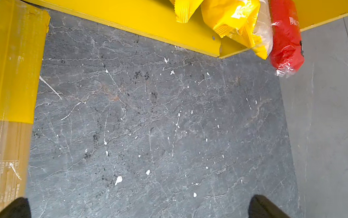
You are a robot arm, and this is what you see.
Checking: how far is the point at <253, 153> from my camera right now?

587mm

From where the camera is, is the point at <310, 170> the more distant one compared to the point at <185, 205>?

Yes

Estimate the camera's range to the point at <24, 202>.

87mm

closer one? the point at <115, 22> / the point at <347, 178>

The point at <115, 22>

Quick one: depth of the point at <295, 61>?

360mm

Can you measure the point at <310, 170> to the point at <115, 22>?

737mm

how far is it the point at <24, 202> to the point at <347, 178>

840mm

